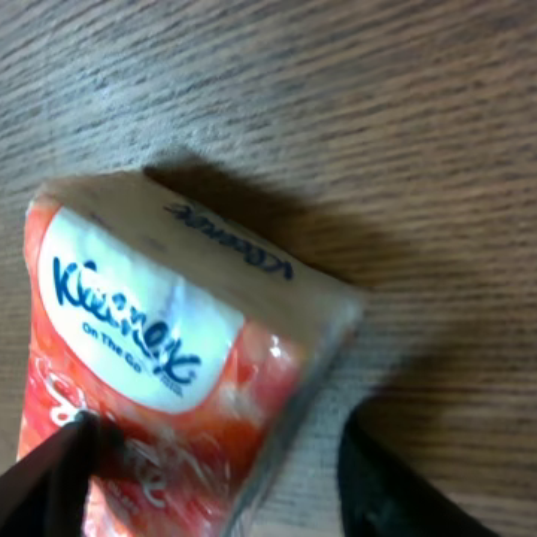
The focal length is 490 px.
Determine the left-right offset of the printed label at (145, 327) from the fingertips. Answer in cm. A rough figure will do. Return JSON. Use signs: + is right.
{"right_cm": -1}

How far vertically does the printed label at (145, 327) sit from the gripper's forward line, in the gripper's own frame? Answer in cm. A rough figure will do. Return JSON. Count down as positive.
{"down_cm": -3}

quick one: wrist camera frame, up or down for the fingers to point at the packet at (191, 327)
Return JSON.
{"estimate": "up"}

